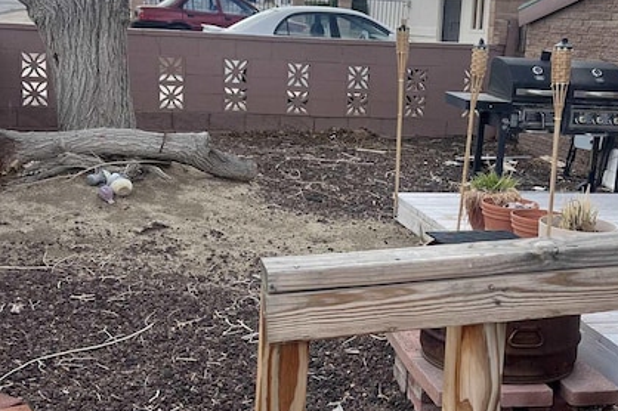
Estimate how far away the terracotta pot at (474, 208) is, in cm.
517.6
